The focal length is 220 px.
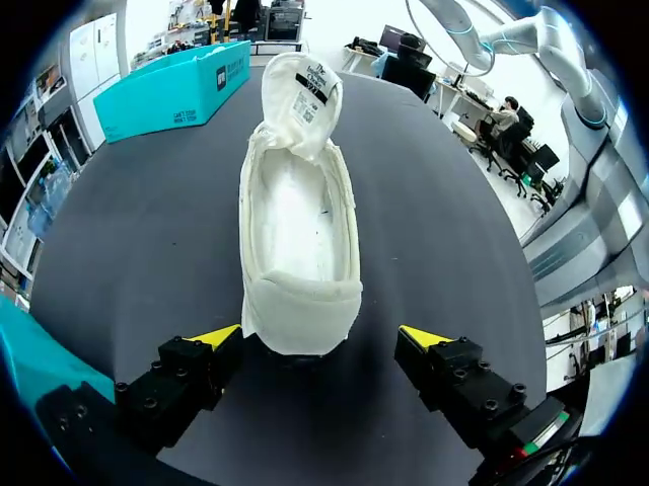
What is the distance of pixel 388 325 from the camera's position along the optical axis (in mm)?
193

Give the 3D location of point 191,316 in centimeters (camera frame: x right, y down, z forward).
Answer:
(-12.0, 6.3, 16.3)

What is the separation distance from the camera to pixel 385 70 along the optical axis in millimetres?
1269

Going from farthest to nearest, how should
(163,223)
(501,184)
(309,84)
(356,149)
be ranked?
(501,184)
(356,149)
(163,223)
(309,84)

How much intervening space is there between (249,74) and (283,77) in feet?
2.120

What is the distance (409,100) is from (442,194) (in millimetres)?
538

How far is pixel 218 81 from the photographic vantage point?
303mm

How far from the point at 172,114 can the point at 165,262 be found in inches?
12.07

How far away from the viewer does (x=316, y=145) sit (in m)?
0.140

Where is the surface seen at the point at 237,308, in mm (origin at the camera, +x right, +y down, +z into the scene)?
(-76, 54, 177)

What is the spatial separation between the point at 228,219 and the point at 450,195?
1.155 feet

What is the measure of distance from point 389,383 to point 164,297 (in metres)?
0.231

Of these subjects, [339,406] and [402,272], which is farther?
[402,272]

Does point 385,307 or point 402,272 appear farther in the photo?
point 402,272

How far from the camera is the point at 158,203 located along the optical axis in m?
0.214

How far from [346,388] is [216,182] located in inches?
10.83

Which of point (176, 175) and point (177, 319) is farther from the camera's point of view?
point (176, 175)

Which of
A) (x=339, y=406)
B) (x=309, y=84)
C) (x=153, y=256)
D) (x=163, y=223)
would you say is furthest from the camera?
(x=163, y=223)

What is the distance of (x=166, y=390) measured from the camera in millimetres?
41

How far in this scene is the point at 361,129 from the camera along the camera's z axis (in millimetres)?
377

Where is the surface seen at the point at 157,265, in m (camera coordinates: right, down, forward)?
(-0.174, 0.019, 0.178)

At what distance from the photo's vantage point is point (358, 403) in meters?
0.152

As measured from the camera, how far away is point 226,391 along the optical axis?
138mm
